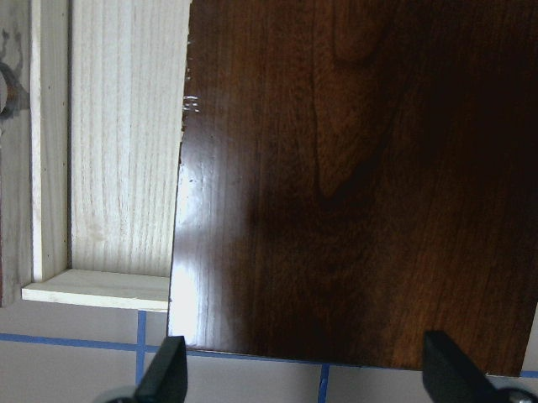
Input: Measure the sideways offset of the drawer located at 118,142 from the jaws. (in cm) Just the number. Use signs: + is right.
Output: -14.8
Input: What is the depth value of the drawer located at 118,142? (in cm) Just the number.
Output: 34.2
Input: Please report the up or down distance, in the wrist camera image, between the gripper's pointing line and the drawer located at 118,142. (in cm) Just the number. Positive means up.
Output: 9.0
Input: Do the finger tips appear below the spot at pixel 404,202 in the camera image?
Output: yes
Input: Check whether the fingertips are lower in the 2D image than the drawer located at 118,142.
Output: yes
